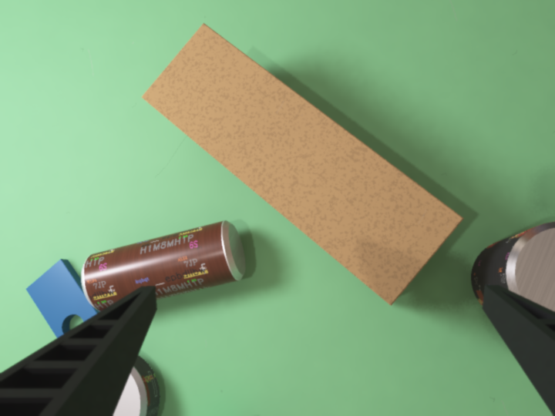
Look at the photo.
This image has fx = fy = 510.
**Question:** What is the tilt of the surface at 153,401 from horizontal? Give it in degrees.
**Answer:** 90 degrees

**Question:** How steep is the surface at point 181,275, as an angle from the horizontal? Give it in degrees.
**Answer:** 31 degrees

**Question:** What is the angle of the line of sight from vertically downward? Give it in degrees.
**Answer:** 14 degrees

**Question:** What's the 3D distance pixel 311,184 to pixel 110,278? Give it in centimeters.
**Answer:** 19 centimeters

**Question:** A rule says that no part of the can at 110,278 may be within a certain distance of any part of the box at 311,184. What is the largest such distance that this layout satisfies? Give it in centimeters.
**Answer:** 3 centimeters

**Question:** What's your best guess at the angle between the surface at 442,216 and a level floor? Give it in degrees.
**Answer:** 0 degrees

